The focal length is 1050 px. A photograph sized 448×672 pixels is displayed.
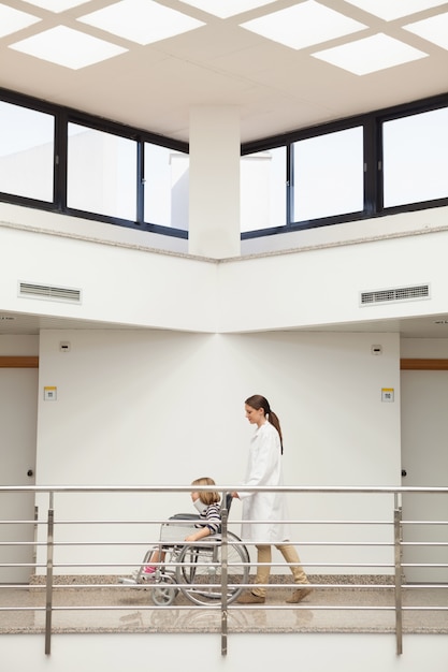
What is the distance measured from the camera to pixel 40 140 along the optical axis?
10.3m

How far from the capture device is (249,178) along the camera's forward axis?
1145cm

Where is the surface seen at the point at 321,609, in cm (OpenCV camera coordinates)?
(64, 178, 683)

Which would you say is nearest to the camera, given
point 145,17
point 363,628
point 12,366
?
point 363,628

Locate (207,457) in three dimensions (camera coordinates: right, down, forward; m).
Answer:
(-0.14, 1.09, 9.41)

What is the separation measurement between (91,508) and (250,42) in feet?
14.0

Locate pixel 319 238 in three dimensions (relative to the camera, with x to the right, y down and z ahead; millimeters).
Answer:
(985, -1002, 10812)

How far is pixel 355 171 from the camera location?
10711mm

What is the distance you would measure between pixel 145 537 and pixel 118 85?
13.8 ft

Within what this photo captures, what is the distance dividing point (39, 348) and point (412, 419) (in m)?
3.63

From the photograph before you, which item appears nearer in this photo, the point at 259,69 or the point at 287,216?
the point at 259,69

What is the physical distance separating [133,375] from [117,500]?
1134 millimetres

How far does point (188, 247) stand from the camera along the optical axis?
10.6 metres

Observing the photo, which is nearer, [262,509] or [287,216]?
[262,509]

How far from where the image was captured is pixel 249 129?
36.5ft

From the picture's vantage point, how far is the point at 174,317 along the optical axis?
30.3 feet

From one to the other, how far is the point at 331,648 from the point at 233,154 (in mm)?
5186

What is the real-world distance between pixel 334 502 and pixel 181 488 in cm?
314

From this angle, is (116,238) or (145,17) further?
(116,238)

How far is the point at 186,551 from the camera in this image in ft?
24.1

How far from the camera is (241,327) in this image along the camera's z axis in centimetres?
940

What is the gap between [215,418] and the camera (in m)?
9.46

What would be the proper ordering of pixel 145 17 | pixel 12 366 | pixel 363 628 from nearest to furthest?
1. pixel 363 628
2. pixel 145 17
3. pixel 12 366
